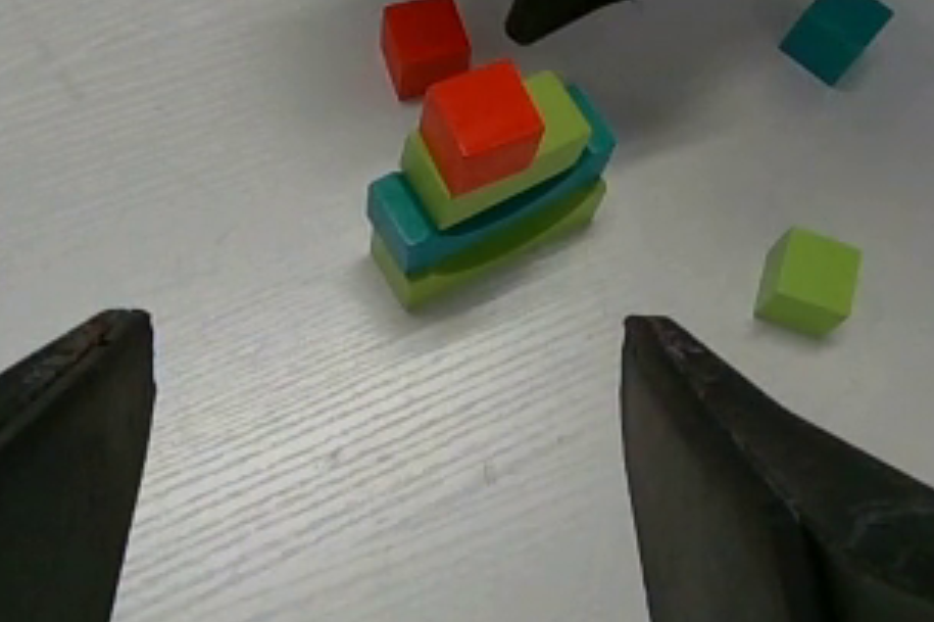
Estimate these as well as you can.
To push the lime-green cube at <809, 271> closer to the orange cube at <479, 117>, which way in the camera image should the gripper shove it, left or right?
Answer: left
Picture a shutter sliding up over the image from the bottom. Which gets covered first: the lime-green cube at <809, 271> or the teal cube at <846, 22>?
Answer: the lime-green cube
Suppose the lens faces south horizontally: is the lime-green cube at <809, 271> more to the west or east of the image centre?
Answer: west
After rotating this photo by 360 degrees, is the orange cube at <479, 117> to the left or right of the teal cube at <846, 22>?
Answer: left
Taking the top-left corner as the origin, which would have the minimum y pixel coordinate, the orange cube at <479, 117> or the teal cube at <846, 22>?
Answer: the teal cube
